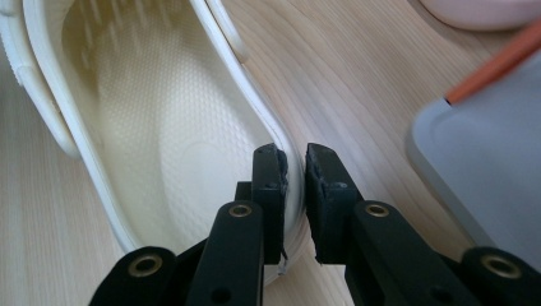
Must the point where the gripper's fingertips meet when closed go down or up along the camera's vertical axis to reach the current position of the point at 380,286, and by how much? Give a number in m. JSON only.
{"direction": "down", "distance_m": 0.020}

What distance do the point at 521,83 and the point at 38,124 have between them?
316mm

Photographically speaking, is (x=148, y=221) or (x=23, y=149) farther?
(x=23, y=149)

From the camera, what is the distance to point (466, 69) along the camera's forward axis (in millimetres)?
172

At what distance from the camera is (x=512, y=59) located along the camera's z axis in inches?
5.17

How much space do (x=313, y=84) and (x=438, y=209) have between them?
0.103m

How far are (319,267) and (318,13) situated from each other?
0.575ft

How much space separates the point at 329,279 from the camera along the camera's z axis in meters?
0.139

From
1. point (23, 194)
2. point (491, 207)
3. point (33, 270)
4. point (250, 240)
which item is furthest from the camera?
point (23, 194)

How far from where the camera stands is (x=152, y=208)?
15.9 cm

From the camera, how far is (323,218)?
0.247ft

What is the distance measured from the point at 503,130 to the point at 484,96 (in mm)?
22

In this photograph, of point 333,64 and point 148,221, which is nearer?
point 148,221

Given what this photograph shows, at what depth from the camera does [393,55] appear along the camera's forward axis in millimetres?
183

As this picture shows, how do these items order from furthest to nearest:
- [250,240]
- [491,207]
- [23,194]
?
[23,194], [491,207], [250,240]

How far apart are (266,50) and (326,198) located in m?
0.153

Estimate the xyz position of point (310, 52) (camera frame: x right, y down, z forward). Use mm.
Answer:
(28, -70, 193)

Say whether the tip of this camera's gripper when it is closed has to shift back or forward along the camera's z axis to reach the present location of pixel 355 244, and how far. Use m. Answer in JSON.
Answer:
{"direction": "back", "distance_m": 0.040}

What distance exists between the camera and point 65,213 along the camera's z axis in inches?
6.81

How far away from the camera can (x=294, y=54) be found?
195 mm

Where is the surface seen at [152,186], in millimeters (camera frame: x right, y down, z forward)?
(-69, 20, 163)

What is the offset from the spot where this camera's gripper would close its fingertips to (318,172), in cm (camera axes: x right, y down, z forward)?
(0.6, 0.0, -2.8)

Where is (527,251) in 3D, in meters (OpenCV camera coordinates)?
(0.117, 0.045, 0.126)

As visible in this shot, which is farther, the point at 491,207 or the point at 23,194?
the point at 23,194

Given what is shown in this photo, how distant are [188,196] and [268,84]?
0.295 ft

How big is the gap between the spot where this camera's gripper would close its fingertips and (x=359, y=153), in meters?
0.066

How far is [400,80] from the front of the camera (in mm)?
176
